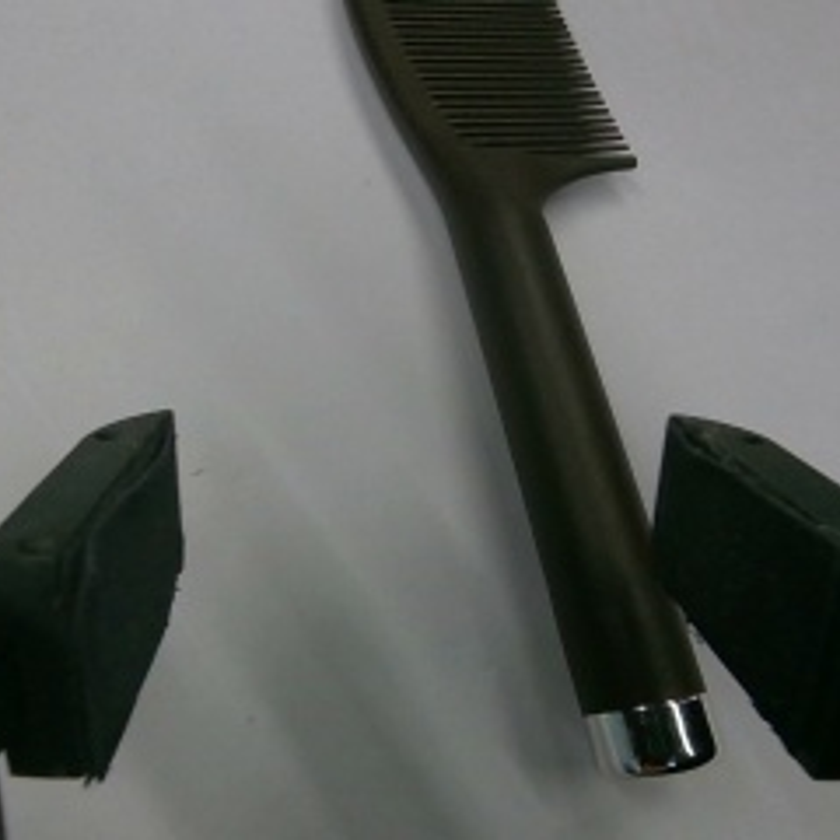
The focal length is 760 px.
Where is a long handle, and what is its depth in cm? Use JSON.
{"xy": [621, 628], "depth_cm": 10.8}
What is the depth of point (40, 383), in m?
0.138
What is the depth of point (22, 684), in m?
0.066
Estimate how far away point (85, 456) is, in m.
0.083
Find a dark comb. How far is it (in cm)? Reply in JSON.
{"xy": [498, 110], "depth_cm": 16.2}
